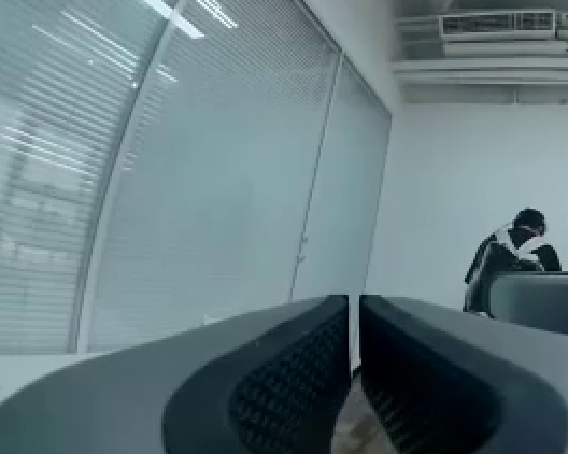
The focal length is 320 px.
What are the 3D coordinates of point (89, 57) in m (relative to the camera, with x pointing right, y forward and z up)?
(-0.571, 0.789, 0.441)

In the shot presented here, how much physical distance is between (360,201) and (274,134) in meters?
1.092

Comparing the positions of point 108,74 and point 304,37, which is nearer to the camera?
point 108,74

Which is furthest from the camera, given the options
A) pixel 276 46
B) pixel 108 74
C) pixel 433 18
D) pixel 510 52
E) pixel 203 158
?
pixel 433 18

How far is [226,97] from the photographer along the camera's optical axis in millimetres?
1221

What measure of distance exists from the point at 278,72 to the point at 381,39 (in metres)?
1.355

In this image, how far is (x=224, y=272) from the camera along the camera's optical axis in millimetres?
1400

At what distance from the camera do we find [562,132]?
207.2 centimetres

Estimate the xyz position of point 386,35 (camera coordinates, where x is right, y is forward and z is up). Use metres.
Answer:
(0.816, 2.253, 1.562)

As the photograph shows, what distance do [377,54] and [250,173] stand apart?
5.205ft

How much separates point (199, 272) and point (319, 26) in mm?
1421

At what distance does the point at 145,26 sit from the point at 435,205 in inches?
94.45

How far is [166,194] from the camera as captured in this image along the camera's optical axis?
3.651ft

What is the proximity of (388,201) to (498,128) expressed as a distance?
3.898ft

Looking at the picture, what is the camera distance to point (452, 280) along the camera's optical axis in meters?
2.365

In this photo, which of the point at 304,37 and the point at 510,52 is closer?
the point at 304,37

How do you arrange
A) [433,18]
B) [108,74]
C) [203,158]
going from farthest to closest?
1. [433,18]
2. [203,158]
3. [108,74]

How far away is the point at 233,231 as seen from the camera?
4.587ft

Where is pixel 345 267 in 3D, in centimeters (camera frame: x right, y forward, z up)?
(42.4, 230.6, -29.6)

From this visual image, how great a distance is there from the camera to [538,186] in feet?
7.009

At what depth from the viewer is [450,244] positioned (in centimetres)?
241.2

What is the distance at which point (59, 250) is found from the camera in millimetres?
868
